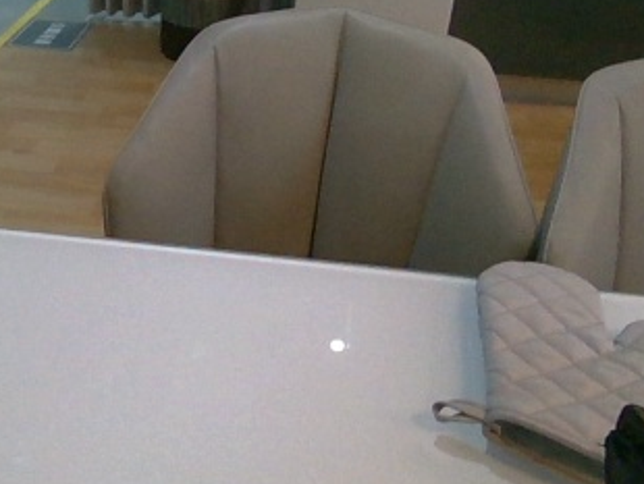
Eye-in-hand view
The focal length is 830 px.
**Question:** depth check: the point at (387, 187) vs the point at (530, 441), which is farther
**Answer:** The point at (387, 187).

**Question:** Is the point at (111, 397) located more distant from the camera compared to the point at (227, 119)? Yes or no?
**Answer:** No.

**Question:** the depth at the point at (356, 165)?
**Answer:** 88.8 centimeters.

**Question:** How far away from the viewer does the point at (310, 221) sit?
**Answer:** 92.1 centimeters.

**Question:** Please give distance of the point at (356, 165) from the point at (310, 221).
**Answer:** 8.2 centimeters.

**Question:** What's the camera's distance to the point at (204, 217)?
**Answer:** 90.6 centimeters.

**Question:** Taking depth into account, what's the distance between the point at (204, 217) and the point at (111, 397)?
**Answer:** 33.0 centimeters.

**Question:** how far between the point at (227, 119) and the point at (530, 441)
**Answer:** 45.2 centimeters.

